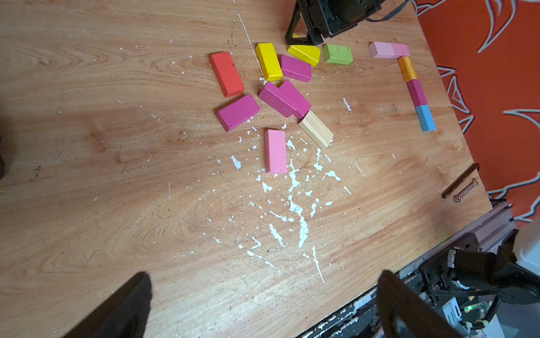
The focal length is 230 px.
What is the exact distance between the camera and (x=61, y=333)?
0.21m

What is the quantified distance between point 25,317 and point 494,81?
3.056ft

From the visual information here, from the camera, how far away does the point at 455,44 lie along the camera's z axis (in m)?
0.62

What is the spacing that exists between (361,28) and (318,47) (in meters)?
0.16

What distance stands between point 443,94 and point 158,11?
680 millimetres

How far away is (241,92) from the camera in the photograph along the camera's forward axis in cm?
33.5

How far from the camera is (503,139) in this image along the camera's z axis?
59.2 centimetres

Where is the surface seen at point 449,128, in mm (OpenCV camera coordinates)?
(444, -95, 570)

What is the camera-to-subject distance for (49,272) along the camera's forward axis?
0.21 m

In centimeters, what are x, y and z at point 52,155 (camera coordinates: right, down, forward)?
(-23.0, -1.3, 23.0)

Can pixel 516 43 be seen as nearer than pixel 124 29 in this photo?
No

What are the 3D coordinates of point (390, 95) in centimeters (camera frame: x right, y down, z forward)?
(26.4, -15.3, 49.7)

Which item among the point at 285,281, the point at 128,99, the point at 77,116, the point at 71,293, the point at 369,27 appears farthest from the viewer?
the point at 369,27

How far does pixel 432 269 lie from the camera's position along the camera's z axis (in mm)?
432

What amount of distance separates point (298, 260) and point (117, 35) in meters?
0.37

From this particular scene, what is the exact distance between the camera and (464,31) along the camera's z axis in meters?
0.60

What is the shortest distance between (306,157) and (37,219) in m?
0.33

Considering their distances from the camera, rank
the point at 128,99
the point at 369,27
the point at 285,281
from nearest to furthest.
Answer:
the point at 128,99, the point at 285,281, the point at 369,27

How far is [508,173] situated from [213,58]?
77.1 centimetres

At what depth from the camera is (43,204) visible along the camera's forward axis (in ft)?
0.72

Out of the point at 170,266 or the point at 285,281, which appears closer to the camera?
the point at 170,266

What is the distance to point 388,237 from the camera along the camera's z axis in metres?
0.41
